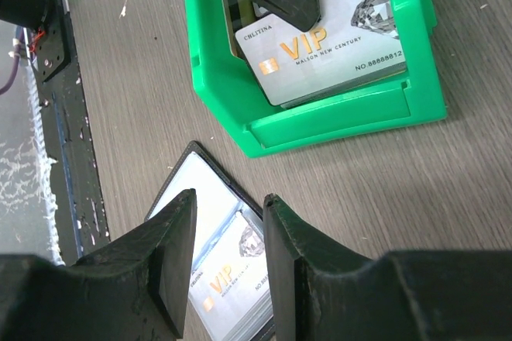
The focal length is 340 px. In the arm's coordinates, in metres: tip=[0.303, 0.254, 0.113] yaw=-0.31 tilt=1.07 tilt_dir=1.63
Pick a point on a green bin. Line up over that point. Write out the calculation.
Green bin: pixel (397, 102)
Spot straight below the gripper: (312, 195)
Error right in the picture ~ 0.063 m
Error up in the picture ~ 0.048 m
Picture right, in the arm's axes = (cos(yaw), sin(yaw)) = (cos(-0.31), sin(-0.31)) = (0.952, -0.305)
Picture up, in the arm's axes = (-sin(yaw), cos(yaw)) = (0.305, 0.952)
Move = error right * picture right + error up * picture up = 0.063 * (0.952, -0.305) + 0.048 * (0.305, 0.952) = (0.075, 0.026) m
Goal = tip + move = (0.303, 0.254) + (0.075, 0.026) = (0.378, 0.280) m
Distance to move = sqrt(0.075**2 + 0.026**2) = 0.079 m
Lined up already (within 0.02 m)? 0.079 >= 0.02, so no
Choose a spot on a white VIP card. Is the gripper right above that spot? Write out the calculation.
White VIP card: pixel (310, 63)
Spot straight below the gripper: (312, 195)
Error right in the picture ~ 0.017 m
Error up in the picture ~ 0.078 m
Picture right, in the arm's axes = (cos(yaw), sin(yaw)) = (cos(-0.31), sin(-0.31)) = (0.952, -0.305)
Picture up, in the arm's axes = (-sin(yaw), cos(yaw)) = (0.305, 0.952)
Move = error right * picture right + error up * picture up = 0.017 * (0.952, -0.305) + 0.078 * (0.305, 0.952) = (0.040, 0.069) m
Goal = tip + move = (0.303, 0.254) + (0.040, 0.069) = (0.343, 0.323) m
Distance to move = sqrt(0.040**2 + 0.069**2) = 0.080 m
Lined up (within 0.02 m)? 0.080 >= 0.02, so no
